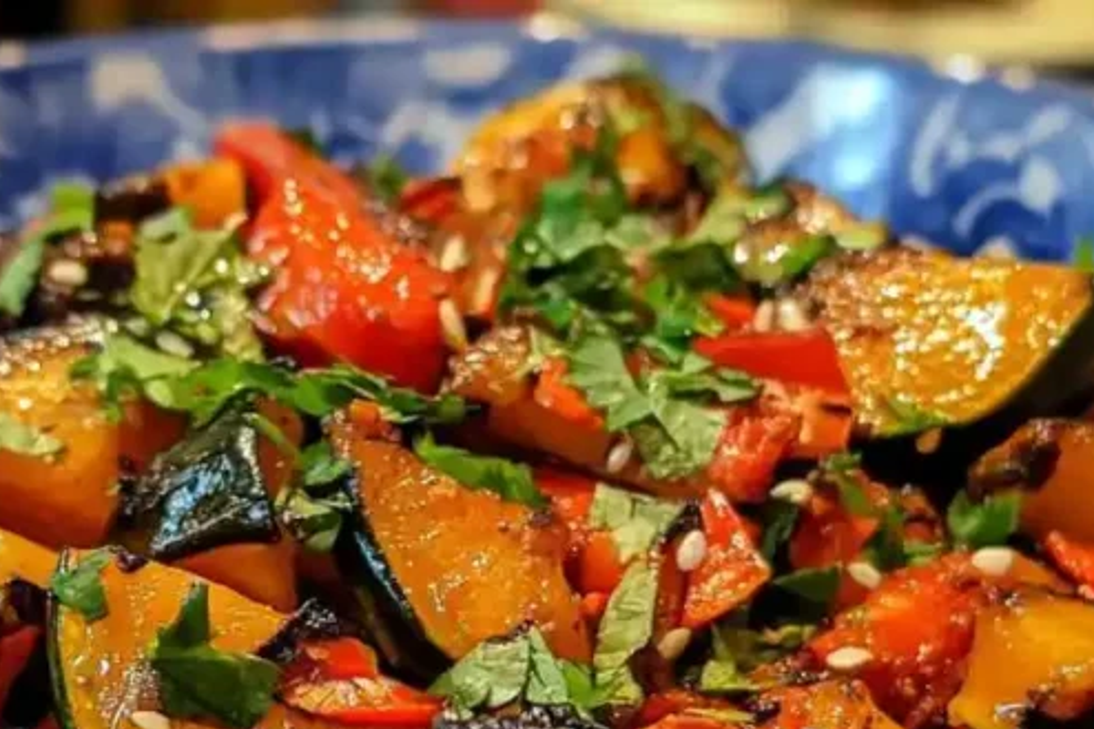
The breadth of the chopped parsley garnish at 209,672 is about 0.5 inches.
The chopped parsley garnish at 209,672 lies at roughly 10.8 inches from the camera.
